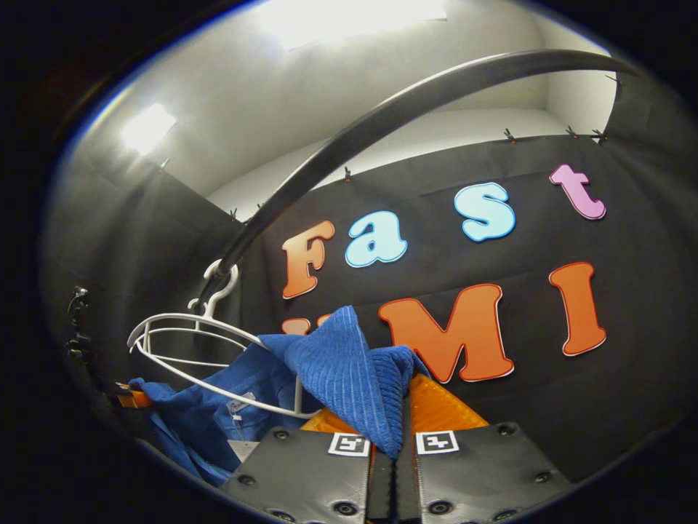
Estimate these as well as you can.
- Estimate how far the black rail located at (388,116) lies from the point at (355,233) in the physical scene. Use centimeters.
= 84.7
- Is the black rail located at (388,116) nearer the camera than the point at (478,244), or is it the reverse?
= black rail located at (388,116)
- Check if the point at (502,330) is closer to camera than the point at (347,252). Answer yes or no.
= yes
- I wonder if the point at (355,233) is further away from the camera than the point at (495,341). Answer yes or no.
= yes
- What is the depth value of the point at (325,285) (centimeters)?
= 91.0
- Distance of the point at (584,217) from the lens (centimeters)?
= 48.2
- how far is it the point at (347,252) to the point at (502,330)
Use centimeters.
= 64.0
